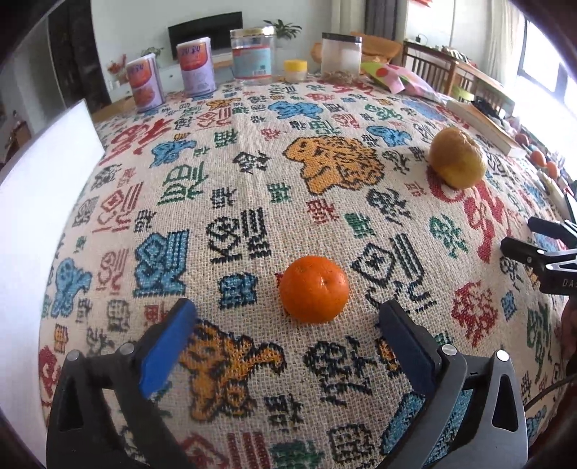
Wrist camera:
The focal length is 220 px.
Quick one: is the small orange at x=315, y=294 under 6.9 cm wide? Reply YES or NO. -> YES
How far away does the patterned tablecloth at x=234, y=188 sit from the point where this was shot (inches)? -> The patterned tablecloth at x=234, y=188 sits about 6.6 in away.
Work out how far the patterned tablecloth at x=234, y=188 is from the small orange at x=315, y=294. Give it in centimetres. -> My estimate is 11.1 cm.
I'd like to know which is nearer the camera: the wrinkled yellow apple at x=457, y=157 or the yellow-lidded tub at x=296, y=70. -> The wrinkled yellow apple is closer.
